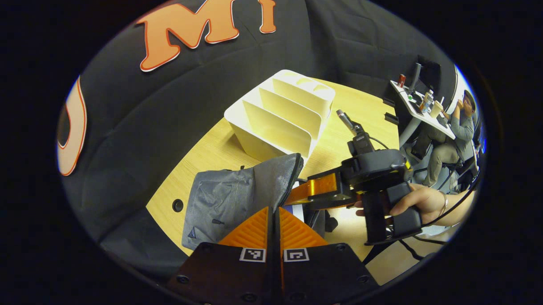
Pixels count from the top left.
Q1. nearer the camera? the surface at (204, 105) or the surface at (208, 58)
A1. the surface at (208, 58)

Q2. Please compare the surface at (260, 161) and the surface at (346, 219) and say which is nearer to the camera.
A2. the surface at (346, 219)

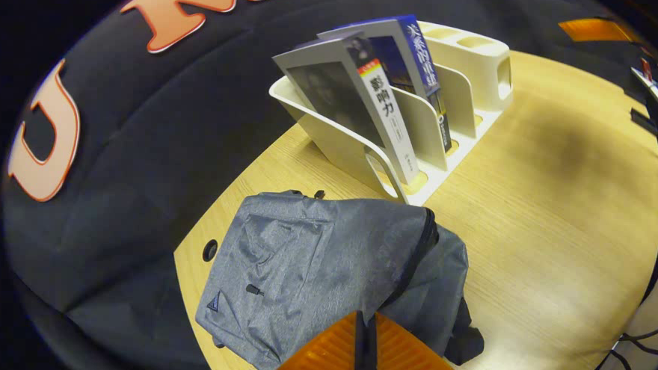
Q3. nearer the camera? the surface at (444, 369) or the surface at (205, 204)
A3. the surface at (444, 369)

Q4. Please compare the surface at (243, 251) and the surface at (177, 253) and say which is nearer to the camera.
A4. the surface at (243, 251)

